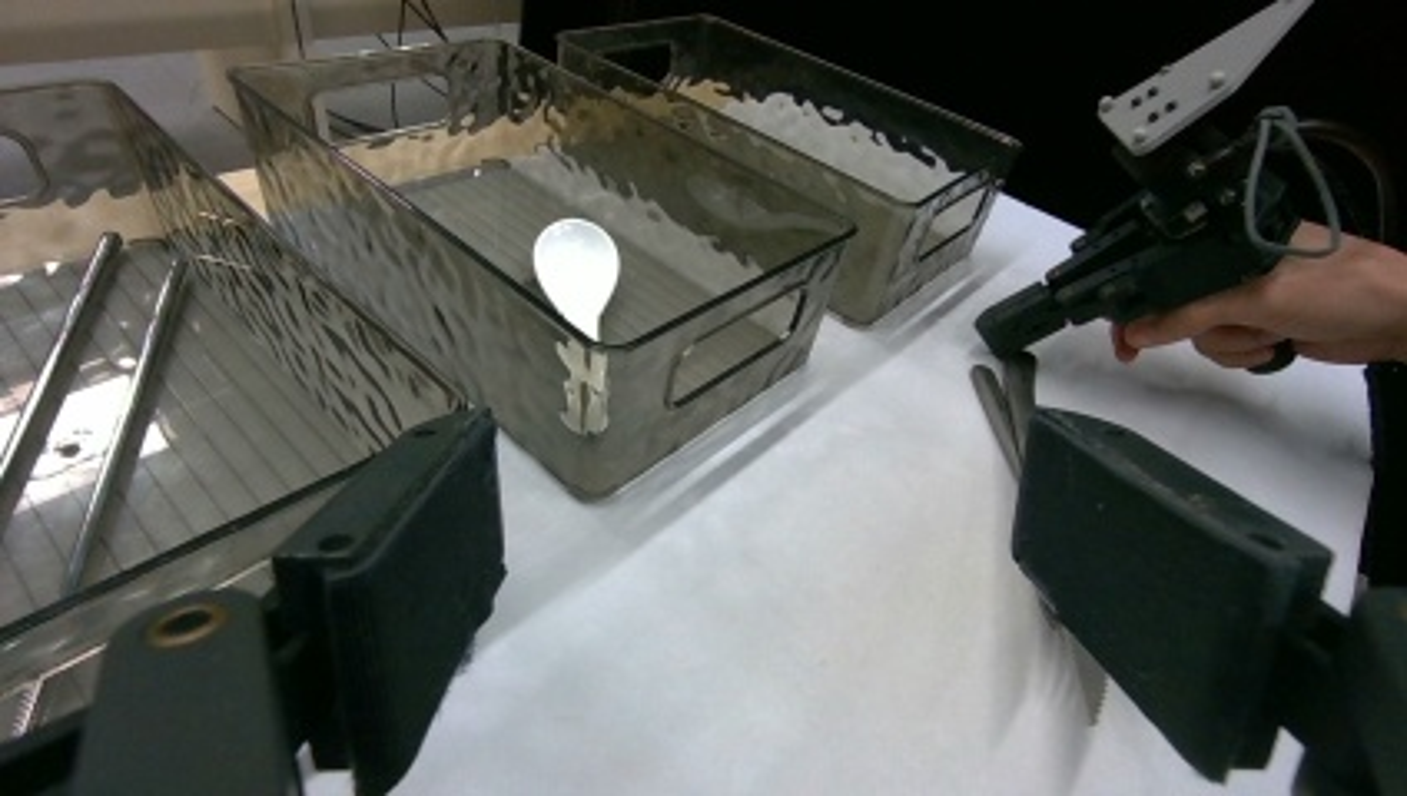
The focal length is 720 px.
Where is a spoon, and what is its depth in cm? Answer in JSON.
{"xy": [572, 250], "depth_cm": 36.2}
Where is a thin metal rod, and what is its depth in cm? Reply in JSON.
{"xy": [44, 393], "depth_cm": 26.0}
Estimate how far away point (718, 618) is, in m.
0.24
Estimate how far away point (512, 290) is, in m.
0.24
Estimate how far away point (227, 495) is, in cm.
24.5
